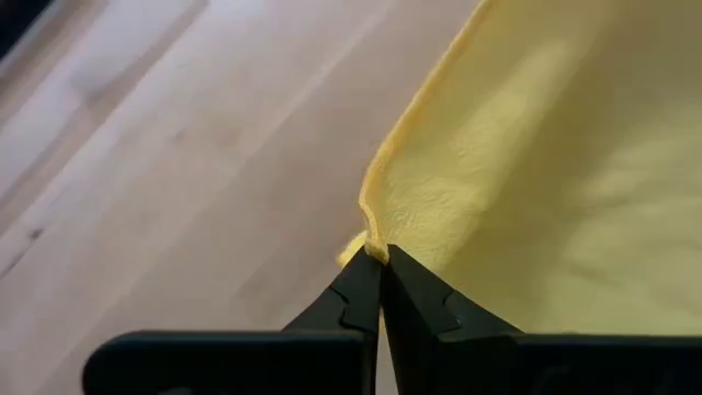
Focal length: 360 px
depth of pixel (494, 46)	15.9 cm
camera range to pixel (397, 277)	8.3 cm
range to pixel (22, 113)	22.0 cm
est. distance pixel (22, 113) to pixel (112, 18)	8.3 cm
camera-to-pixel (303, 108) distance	18.3 cm
